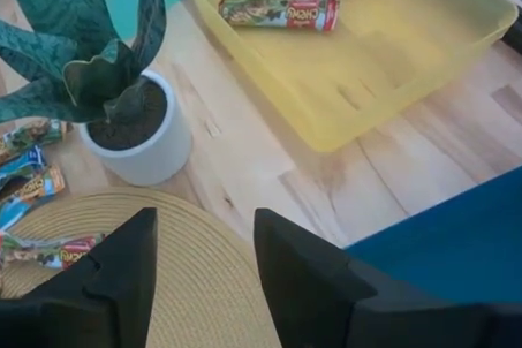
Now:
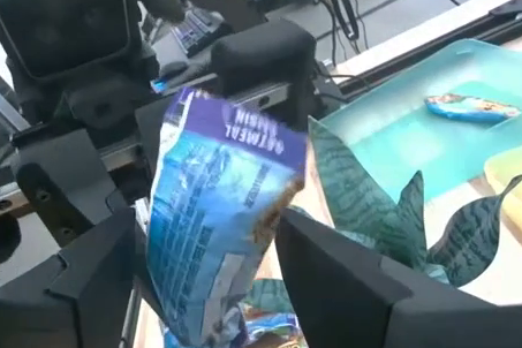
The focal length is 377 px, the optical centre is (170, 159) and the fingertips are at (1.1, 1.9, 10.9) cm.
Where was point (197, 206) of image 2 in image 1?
out of view
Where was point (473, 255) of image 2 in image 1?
[153, 33]
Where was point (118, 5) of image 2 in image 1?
out of view
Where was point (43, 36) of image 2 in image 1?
out of view
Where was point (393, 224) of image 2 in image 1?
[86, 16]
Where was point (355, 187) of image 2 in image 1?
out of view
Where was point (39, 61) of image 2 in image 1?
out of view
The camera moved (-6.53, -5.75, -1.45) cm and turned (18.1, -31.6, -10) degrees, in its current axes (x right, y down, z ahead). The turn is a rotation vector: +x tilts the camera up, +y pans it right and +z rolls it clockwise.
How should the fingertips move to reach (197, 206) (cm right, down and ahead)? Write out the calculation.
In image 1: out of view, so can't triangulate
Depth by eye ≈ 8.5 cm
Right of the camera = (x - centre x) × depth / focal length = (197 - 170) × 8.5 / 377 = 0.6 cm
Down from the camera = (y - centre y) × depth / focal length = (206 - 159) × 8.5 / 377 = 1.1 cm
From the fingertips = (right, down, depth) - fingertips = (0.6, 1.1, 8.5) - (1.1, 1.9, 10.9) = (-0.5, -0.8, -2.4) cm
If I closed now, would that point be between the fingertips? maybe
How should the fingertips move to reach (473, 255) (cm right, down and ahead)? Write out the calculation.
In image 1: (153, 33)
Lens distortion: small
Without the rotation = (153, 33) rotated by (-18.1, 31.6, 10) degrees = (389, 169)
Shift in y = 169 - 255 = -86 px
Pixels from centre = 169 - 159 = 10 px
Depth = (focal length × move down - pixels from centre × move ahead) / shift = (377 × (-5.75) - 10 × (-1.45)) / (-86) = (-2167.75 - (-14.5)) / (-86) = -2153.25 / (-86) = 25.0 cm
Right of the camera ≈ 20.4 cm
Down from the camera ≈ 6.5 cm
From the fingertips = (right, down, depth) - fingertips = (20.4, 6.5, 25.0) - (1.1, 1.9, 10.9) = (19.3, 4.6, 14.1) cm
If I closed now, would that point be between the fingertips? no
